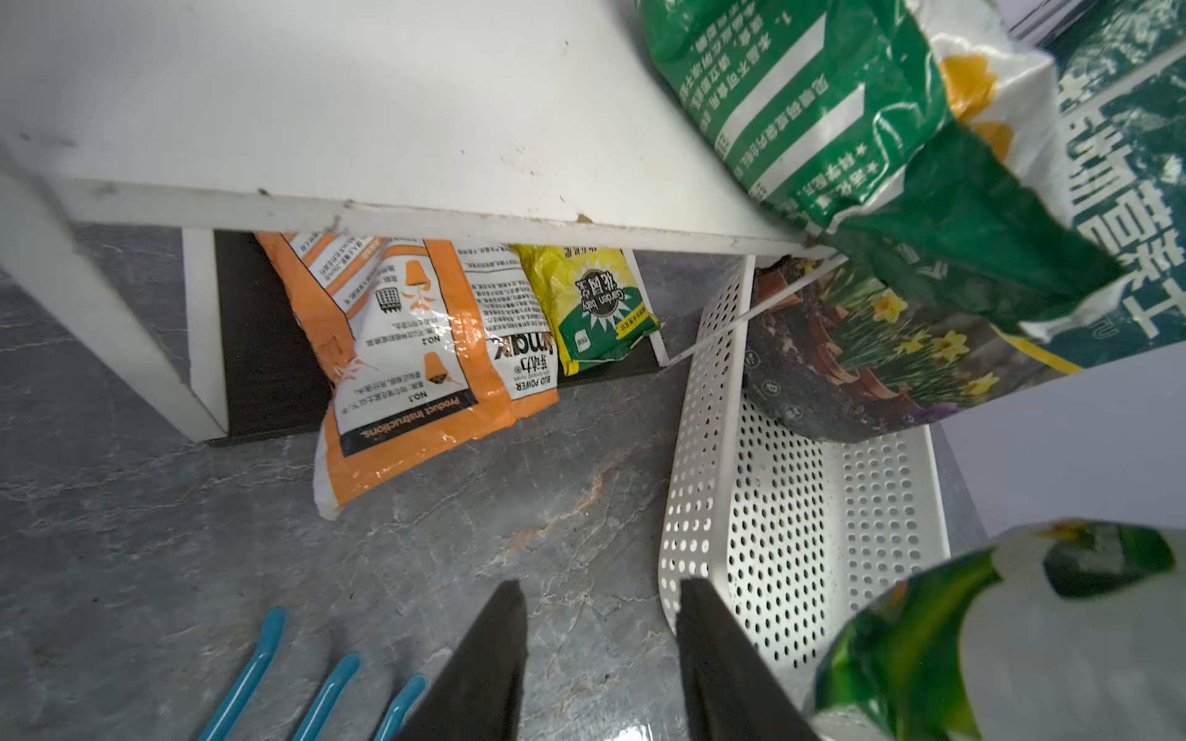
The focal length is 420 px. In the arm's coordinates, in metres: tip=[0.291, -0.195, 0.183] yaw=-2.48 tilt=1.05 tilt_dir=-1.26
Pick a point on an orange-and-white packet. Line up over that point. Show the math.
Orange-and-white packet: at (410, 358)
Where the gripper would land: (440, 602)
Offset right in the picture: about -0.044 m
Offset up in the picture: about 0.091 m
Picture right, in the arm's axes = (cos(yaw), sin(yaw)) = (cos(-2.48), sin(-2.48)) = (-0.789, -0.614)
Picture up, in the arm's axes = (-sin(yaw), cos(yaw)) = (0.614, -0.789)
Move = offset right * picture right + offset up * picture up = -0.044 * (-0.789, -0.614) + 0.091 * (0.614, -0.789) = (0.091, -0.045) m
New position = tip + move = (0.291, -0.195) + (0.091, -0.045) = (0.382, -0.240) m
Distance to move = sqrt(0.091^2 + (-0.045)^2) = 0.102 m
Already lined up (within 0.02 m)? 0.102 >= 0.02, so no
